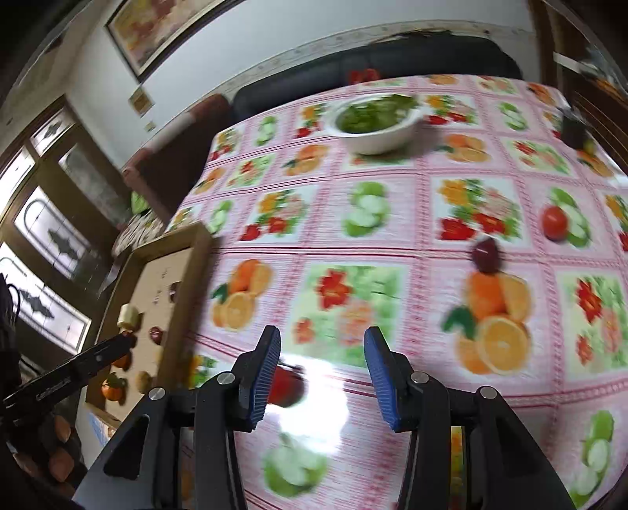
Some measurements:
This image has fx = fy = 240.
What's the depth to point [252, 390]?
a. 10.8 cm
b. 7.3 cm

b. 7.3 cm

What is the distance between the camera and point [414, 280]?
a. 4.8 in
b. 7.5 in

b. 7.5 in

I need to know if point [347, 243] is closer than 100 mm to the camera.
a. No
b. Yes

a. No

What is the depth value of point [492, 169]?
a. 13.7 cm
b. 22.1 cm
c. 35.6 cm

b. 22.1 cm

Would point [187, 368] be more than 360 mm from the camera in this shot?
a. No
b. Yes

a. No

